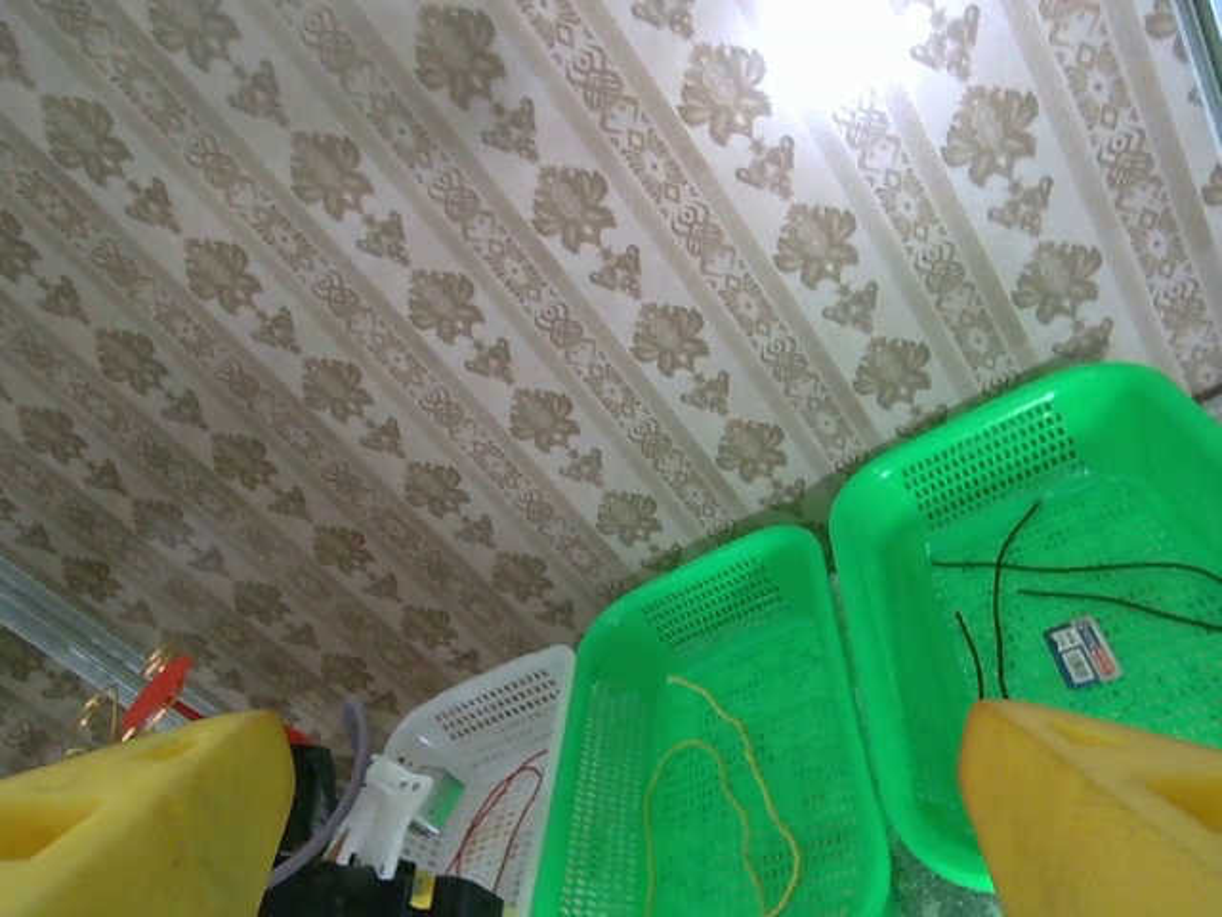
Q: What's the actual width across the small tag @ (1079, 648)?
A: 34 mm or so.
Q: Depth-wise, the small tag @ (1079, 648) or the white basket @ (478, 730): which comes first?
A: The small tag is closer.
Q: Give an estimate of the distance between the white basket @ (478, 730) and the green basket @ (739, 621).
A: I get 321 mm.
Q: Tell me the distance from the viewpoint to the green basket @ (739, 621).
A: About 732 mm.
